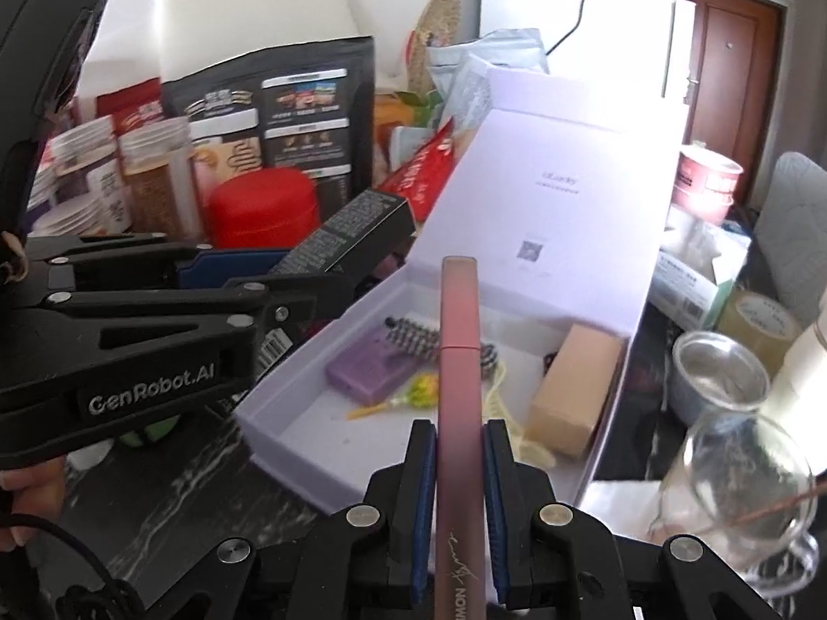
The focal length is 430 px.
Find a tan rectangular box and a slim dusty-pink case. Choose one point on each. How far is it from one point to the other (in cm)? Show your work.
Tan rectangular box: at (575, 394), depth ≈ 27.7 cm
Slim dusty-pink case: at (459, 401), depth ≈ 12.5 cm
Gap in the image plane ≈ 8.3 cm
Depth gap = 27.7 − 12.5 = 15.2 cm
Total distance = √(gap in the image plane² + depth gap²) = √(8.3² + 15.2²) = 17.3 cm
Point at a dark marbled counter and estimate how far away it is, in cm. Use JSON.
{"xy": [191, 505], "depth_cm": 24.6}
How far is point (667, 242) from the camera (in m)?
0.454
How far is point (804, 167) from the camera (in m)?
0.582
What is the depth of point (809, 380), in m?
0.242
